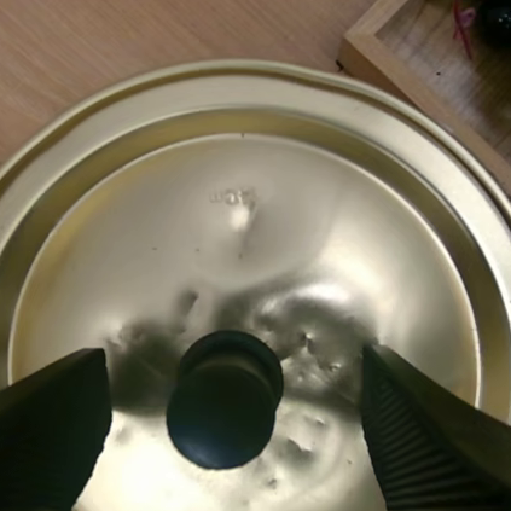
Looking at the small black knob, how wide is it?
~2.4 centimetres
